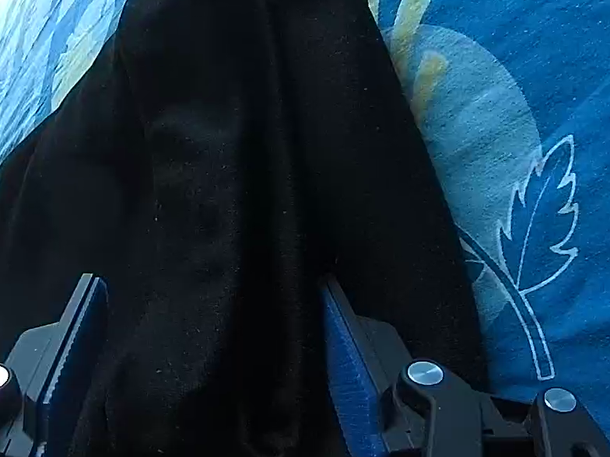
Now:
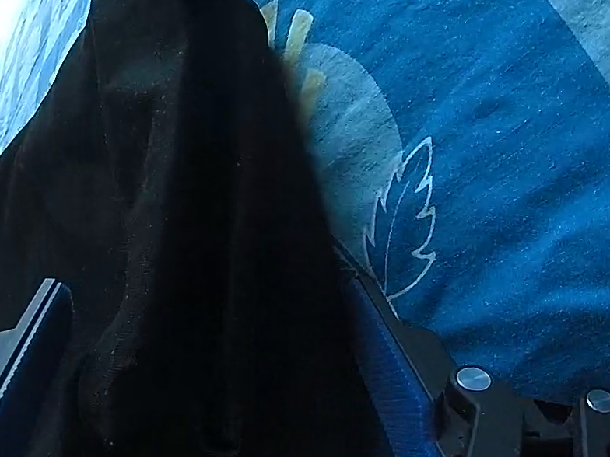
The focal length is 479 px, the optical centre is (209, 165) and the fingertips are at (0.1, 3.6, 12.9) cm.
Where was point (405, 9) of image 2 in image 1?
[541, 6]
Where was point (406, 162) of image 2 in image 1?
[546, 157]
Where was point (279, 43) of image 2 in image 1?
[385, 20]
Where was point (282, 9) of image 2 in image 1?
out of view
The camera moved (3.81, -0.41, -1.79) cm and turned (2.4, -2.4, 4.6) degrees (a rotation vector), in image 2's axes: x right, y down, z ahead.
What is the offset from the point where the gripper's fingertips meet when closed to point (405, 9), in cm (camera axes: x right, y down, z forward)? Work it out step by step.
Same point in image 1: (541, 6)
Lens distortion: too large to triangulate
Depth by eye: about 11.9 cm
Right of the camera: about 5.4 cm
Down from the camera: about -4.3 cm
From the fingertips = (right, down, depth) - fingertips = (5.4, -4.3, 11.9) - (0.1, 3.6, 12.9) = (5.3, -7.9, -1.0) cm
Between the fingers? no
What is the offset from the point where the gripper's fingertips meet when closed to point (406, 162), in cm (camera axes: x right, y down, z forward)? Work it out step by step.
Same point in image 1: (546, 157)
Lens distortion: too large to triangulate
Depth by eye: about 11.1 cm
Right of the camera: about 4.9 cm
Down from the camera: about -0.1 cm
From the fingertips = (right, down, depth) - fingertips = (4.9, -0.1, 11.1) - (0.1, 3.6, 12.9) = (4.8, -3.7, -1.8) cm
Between the fingers? no
